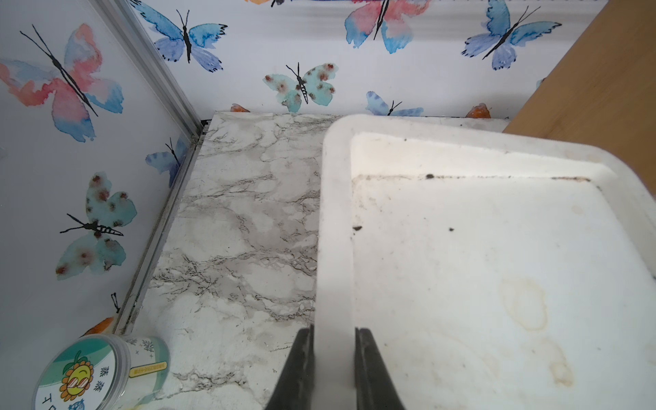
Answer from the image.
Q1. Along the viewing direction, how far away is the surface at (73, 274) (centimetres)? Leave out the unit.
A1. 32.8

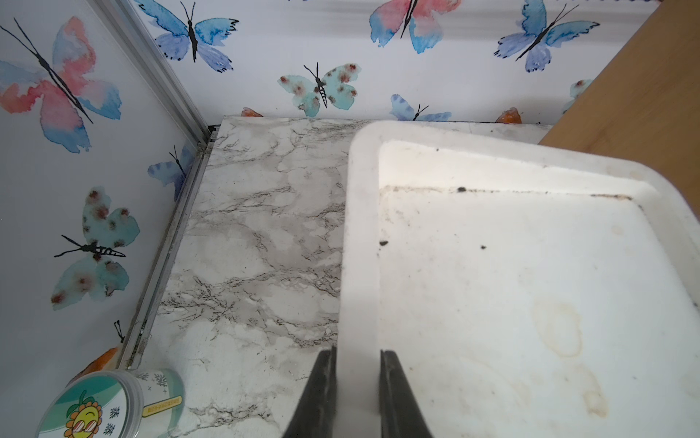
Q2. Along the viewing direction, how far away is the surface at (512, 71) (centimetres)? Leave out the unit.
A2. 44.1

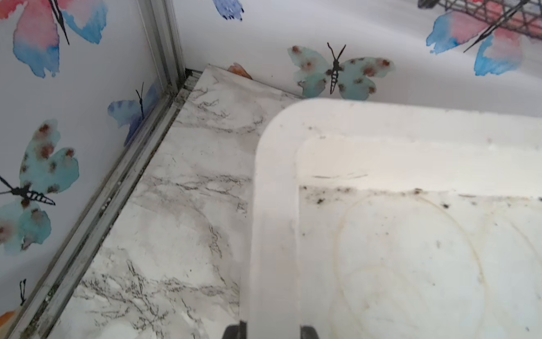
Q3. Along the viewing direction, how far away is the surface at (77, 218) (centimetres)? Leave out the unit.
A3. 38.1

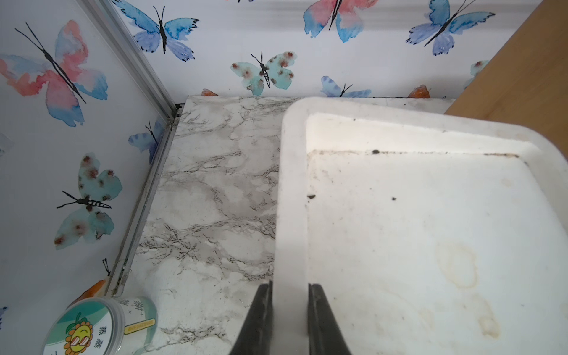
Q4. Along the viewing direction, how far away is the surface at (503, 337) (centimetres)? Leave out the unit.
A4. 10.2

